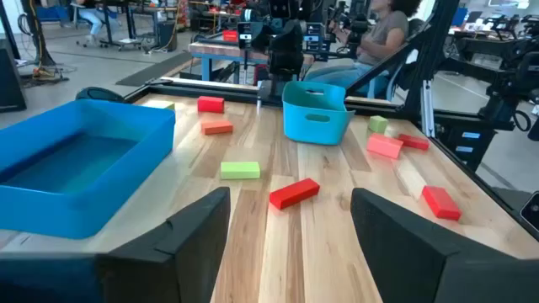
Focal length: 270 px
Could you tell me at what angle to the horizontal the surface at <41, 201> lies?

~83 degrees

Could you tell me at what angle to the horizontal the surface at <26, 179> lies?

~2 degrees

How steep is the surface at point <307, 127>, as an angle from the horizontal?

~82 degrees

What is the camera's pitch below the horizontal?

~28 degrees

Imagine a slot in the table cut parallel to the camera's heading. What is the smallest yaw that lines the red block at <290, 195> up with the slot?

~52 degrees

